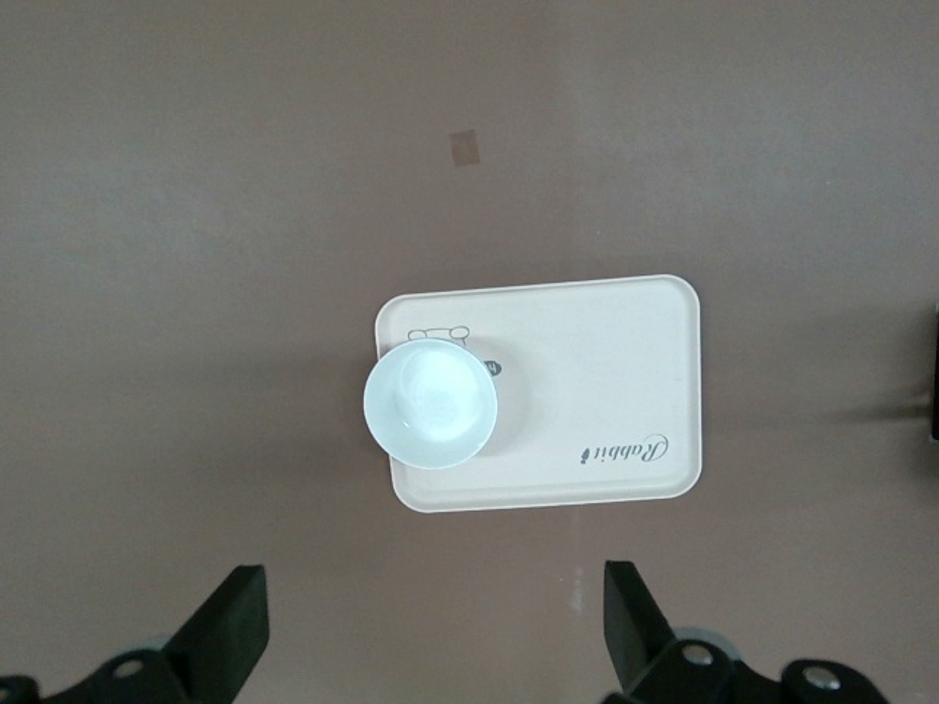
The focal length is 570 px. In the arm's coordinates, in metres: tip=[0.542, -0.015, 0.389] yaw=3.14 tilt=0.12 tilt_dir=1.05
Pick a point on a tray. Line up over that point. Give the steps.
Tray: at (616, 367)
Going straight down, the gripper lands at: (487, 344)
Error right in the image ~ 0.123 m
Error up in the image ~ -0.025 m
Image right, in the arm's axes = (cos(yaw), sin(yaw)) = (cos(3.14), sin(3.14)) = (-1.000, 0.002)
Image up, in the arm's axes = (-sin(yaw), cos(yaw)) = (-0.002, -1.000)
Move = error right * image right + error up * image up = 0.123 * (-1.000, 0.002) + (-0.025) * (-0.002, -1.000) = (-0.123, 0.025) m
Goal = tip + move = (0.542, -0.015) + (-0.123, 0.025) = (0.419, 0.010) m
Length of the move = sqrt((-0.123)**2 + 0.025**2) = 0.126 m
Lined up to begin with (within 0.02 m)? 0.126 >= 0.02, so no
